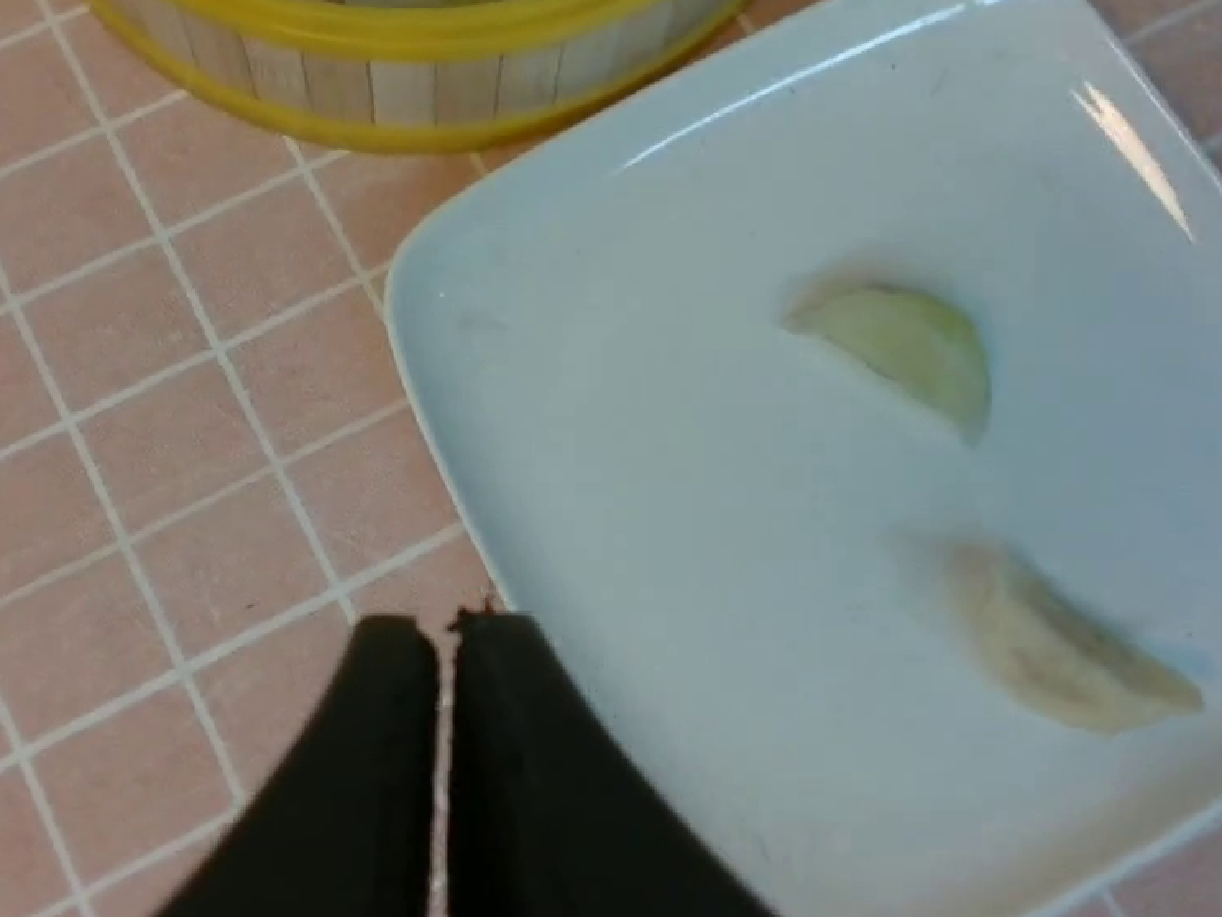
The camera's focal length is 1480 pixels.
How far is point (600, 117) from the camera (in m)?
0.42
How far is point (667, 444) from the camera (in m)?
0.41
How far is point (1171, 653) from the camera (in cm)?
40.0
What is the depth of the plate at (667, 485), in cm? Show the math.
True size ≈ 24.3 cm
Edges: (642, 94), (1201, 832)
Size in pixels = √((1201 - 642)² + (832 - 94)²) = 926 px
Distance from the camera = focal length × true size / size in pixels = 1480 × 24.3 / 926 = 38.8 cm
